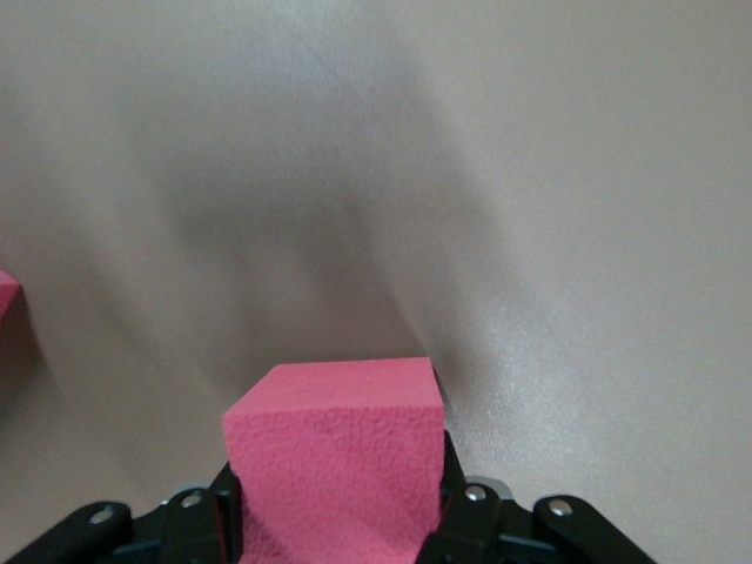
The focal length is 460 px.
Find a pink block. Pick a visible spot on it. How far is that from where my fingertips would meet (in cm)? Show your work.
Where the fingertips would meet: at (348, 449), depth ≈ 16.4 cm
Pink block: at (335, 443), depth ≈ 11.9 cm
Ahead = object depth - fingertip depth = 11.9 - 16.4 = -4.5 cm
Right of the fingertips ≈ -0.1 cm
Down from the fingertips ≈ -1.8 cm
Distance = √(ahead² + right² + down²) = √((-4.5)² + (-0.1)² + (-1.8)²) = 4.8 cm
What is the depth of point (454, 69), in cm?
18.0
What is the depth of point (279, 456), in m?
0.121
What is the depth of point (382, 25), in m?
0.181
